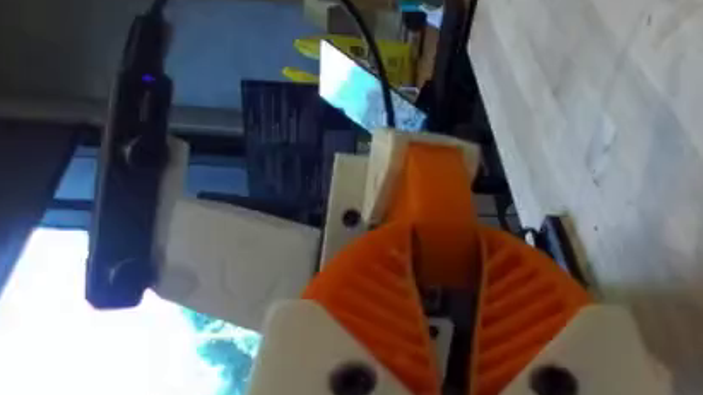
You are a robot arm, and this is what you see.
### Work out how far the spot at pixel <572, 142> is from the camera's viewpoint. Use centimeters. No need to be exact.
49

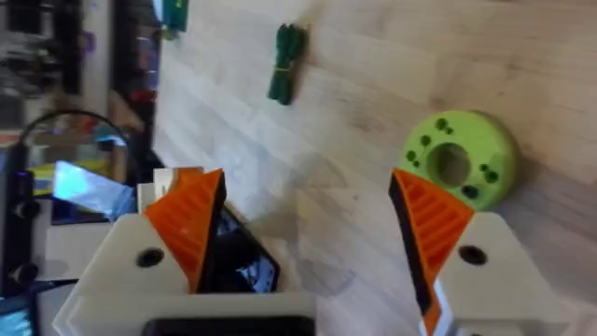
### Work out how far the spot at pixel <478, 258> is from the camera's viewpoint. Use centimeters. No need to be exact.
12

